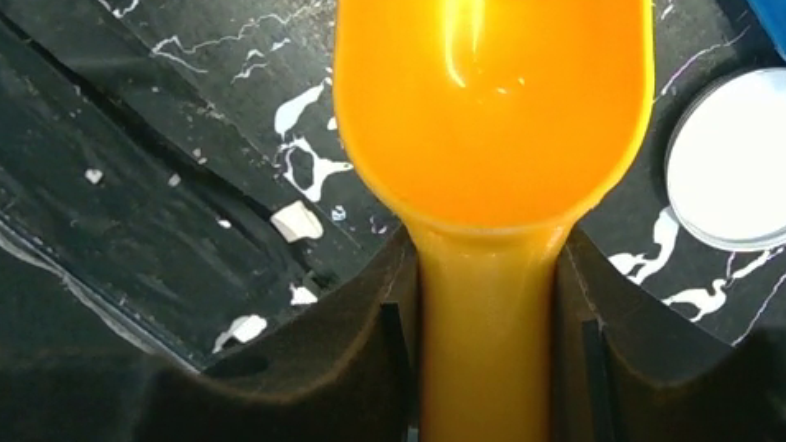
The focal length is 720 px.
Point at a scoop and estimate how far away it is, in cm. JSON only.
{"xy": [490, 79], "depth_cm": 14.9}
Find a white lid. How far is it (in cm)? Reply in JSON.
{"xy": [762, 166], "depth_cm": 31.0}
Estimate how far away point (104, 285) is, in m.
0.29
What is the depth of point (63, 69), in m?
0.27
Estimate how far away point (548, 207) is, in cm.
12.0
